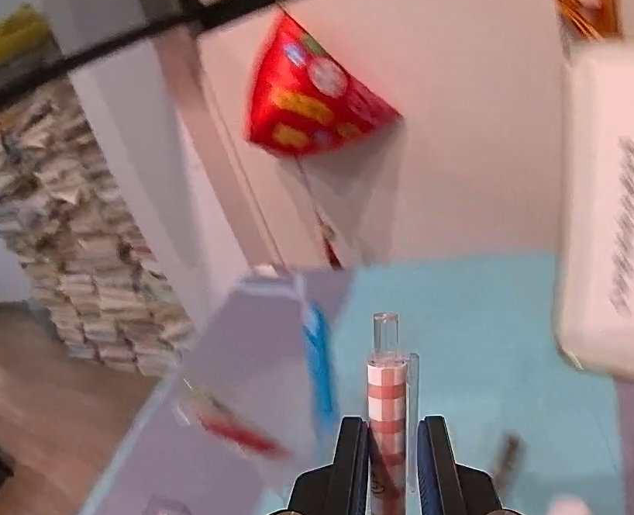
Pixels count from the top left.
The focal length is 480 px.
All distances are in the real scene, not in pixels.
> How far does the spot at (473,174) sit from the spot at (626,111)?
roughly 14.6 inches
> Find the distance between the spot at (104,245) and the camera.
roughly 45.6 inches
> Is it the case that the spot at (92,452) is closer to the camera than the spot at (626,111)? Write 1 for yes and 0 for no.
0
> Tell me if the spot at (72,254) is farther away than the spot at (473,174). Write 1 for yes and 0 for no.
1
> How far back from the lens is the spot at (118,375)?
roughly 59.2 inches
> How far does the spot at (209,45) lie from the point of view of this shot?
roughly 26.8 inches
